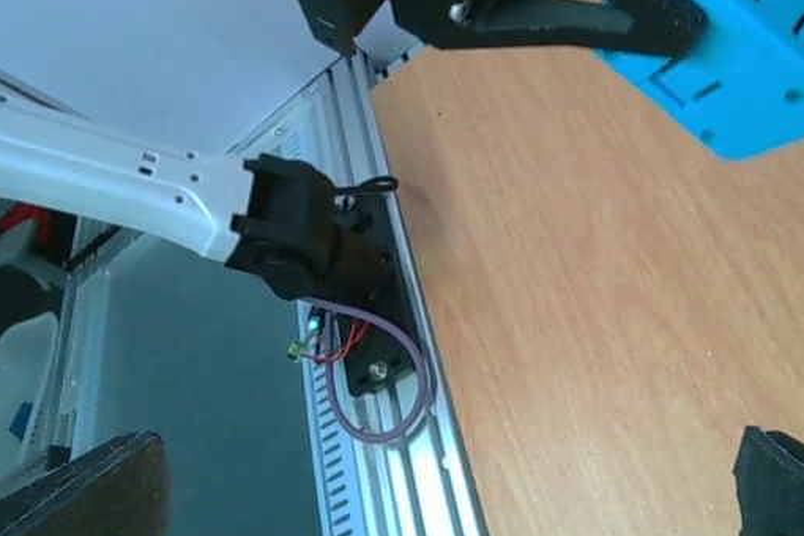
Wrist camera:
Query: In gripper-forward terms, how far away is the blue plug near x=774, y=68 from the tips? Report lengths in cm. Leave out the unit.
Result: 8.6
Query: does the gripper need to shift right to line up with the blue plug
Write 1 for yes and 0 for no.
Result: 1
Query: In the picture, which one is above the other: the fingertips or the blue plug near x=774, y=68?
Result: the blue plug near x=774, y=68
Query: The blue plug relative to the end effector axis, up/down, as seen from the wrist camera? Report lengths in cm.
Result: 4.5 up
